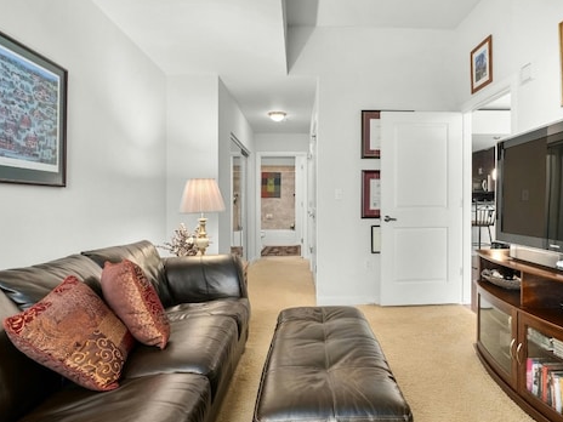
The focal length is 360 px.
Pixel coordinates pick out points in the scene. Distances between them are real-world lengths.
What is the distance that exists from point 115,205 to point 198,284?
37.7 inches

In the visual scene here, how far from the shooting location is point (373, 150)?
3.72 m

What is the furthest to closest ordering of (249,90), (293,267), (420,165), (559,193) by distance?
(293,267)
(249,90)
(420,165)
(559,193)

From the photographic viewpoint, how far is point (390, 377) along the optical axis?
1290 mm

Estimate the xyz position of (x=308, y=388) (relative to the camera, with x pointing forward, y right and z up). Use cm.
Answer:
(121, 10, -61)

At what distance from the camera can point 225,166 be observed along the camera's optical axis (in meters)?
4.27

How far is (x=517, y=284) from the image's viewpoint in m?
1.99

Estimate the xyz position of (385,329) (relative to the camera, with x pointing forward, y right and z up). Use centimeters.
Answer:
(291, 88, -100)

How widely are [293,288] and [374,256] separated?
1259 millimetres

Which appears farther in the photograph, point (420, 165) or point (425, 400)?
point (420, 165)

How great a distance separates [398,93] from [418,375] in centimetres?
280

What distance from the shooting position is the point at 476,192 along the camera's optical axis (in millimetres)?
6403

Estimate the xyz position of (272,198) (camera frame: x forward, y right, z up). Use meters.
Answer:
(8.58, -0.18, 0.29)

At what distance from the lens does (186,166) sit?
3.89m

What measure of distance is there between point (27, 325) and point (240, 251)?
4557 mm

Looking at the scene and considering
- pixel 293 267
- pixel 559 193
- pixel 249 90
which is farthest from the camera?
pixel 293 267

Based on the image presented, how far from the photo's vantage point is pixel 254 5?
254cm

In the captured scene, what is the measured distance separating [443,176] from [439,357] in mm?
1872

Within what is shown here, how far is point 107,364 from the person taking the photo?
4.30 feet

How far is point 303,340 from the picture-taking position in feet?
5.51

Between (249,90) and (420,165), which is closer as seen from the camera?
(420,165)

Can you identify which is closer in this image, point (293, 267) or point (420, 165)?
point (420, 165)

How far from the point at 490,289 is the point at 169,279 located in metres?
2.09
